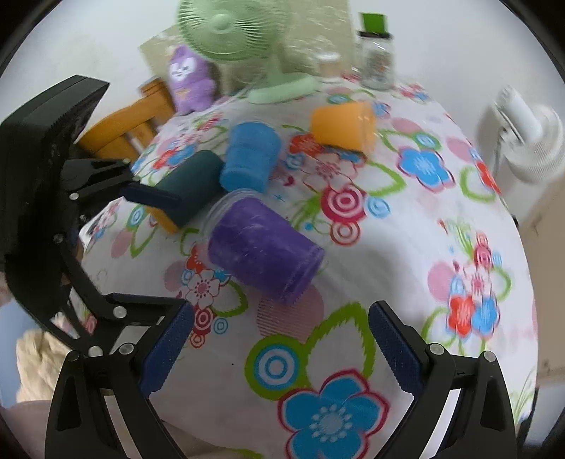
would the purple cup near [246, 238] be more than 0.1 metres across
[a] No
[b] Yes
a
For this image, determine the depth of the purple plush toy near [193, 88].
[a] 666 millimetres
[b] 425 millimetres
b
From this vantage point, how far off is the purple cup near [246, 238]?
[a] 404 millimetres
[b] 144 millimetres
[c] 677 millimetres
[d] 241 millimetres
b
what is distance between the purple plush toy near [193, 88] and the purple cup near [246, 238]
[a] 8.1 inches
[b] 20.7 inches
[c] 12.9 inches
b
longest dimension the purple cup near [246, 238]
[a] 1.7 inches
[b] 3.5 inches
b
